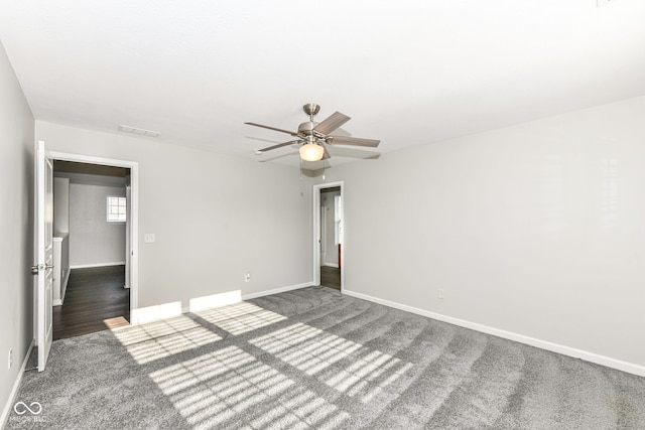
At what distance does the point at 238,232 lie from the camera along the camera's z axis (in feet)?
16.2

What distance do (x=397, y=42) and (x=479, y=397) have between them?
8.68 feet

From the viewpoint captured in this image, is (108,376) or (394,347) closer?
(108,376)

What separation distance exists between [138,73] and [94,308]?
3.97m

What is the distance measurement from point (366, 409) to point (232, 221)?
11.6 ft

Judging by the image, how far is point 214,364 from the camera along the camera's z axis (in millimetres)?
2801

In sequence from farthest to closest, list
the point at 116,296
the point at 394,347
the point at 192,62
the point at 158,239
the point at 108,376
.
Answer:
the point at 116,296, the point at 158,239, the point at 394,347, the point at 108,376, the point at 192,62

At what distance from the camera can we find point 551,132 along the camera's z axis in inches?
122

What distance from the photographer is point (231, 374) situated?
2.62m

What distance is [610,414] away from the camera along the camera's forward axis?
6.88ft

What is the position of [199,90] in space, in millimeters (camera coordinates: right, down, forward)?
(-1053, -1066, 2498)

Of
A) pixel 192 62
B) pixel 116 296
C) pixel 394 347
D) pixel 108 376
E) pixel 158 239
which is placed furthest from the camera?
pixel 116 296

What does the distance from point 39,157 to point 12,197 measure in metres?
0.55

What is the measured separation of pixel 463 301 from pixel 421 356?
1.25 meters

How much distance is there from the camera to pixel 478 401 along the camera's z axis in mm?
2229

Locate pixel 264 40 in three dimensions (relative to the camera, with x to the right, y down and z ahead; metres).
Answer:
(-0.36, -1.08, 1.82)

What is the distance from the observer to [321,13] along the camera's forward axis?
158 centimetres

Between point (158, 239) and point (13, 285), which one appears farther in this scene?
point (158, 239)

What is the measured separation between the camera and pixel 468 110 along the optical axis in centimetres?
293

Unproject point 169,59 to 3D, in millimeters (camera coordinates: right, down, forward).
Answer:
(-1054, -1071, 2021)

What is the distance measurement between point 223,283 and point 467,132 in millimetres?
4167

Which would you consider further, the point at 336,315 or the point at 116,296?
the point at 116,296

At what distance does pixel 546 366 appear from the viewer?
2771 millimetres
